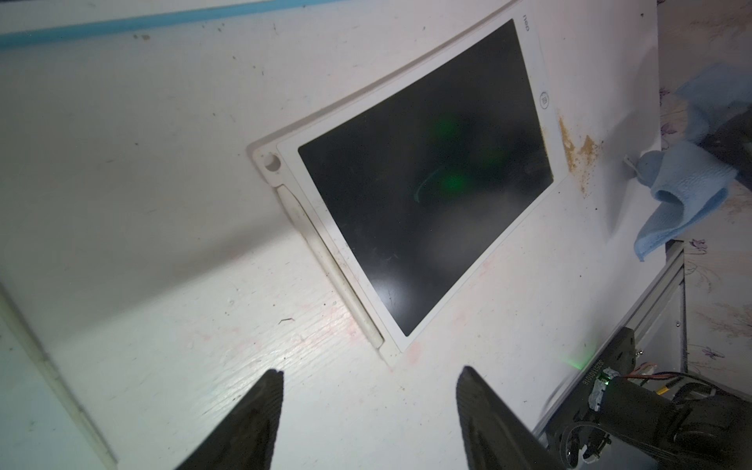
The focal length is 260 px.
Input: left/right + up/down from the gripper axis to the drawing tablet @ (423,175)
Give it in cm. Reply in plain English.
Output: To line the gripper up with the drawing tablet @ (423,175) in its own frame, it should move 3.7 cm right and 3.6 cm up.
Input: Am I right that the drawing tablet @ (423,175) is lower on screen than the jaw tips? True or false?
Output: False.
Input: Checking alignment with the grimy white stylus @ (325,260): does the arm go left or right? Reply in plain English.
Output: Relative to the gripper, the grimy white stylus @ (325,260) is on the left.
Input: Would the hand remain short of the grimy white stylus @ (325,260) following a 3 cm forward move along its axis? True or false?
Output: true
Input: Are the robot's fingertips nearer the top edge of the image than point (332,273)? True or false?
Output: False.
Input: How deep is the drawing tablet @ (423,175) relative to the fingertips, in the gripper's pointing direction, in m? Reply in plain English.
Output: The forward offset of the drawing tablet @ (423,175) from the gripper's fingertips along the gripper's pointing direction is 0.123 m.
